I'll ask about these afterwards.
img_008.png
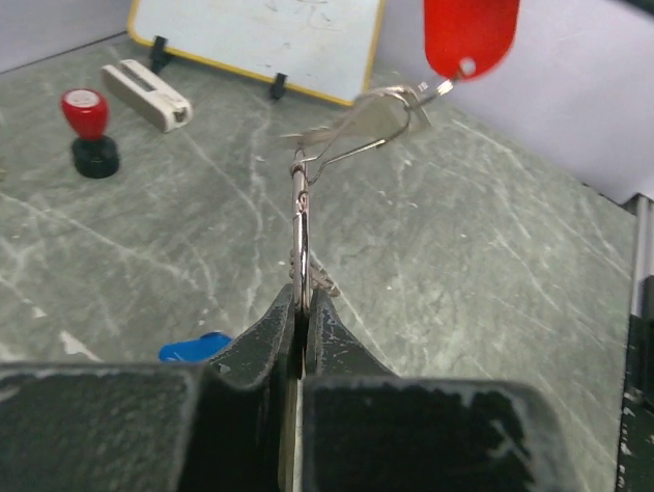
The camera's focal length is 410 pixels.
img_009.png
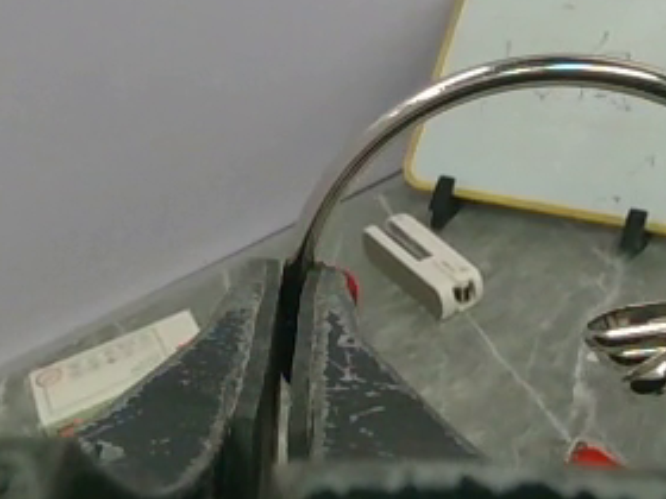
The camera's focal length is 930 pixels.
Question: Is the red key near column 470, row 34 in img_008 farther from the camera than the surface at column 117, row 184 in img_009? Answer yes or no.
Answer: no

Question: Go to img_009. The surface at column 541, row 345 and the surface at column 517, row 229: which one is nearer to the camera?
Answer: the surface at column 541, row 345

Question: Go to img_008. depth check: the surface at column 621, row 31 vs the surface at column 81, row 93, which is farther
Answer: the surface at column 621, row 31

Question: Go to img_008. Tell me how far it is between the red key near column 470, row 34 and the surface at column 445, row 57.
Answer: 0.008 m

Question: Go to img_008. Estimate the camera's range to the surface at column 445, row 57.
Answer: 0.110 m

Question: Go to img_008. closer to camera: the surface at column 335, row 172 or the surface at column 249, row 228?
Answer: the surface at column 249, row 228

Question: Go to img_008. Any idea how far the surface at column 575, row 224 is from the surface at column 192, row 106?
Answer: 0.523 m

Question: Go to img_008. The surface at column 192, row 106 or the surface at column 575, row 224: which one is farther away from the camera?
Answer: the surface at column 575, row 224

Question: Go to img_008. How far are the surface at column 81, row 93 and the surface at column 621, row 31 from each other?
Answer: 0.652 m

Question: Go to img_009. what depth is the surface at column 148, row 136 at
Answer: 0.685 m

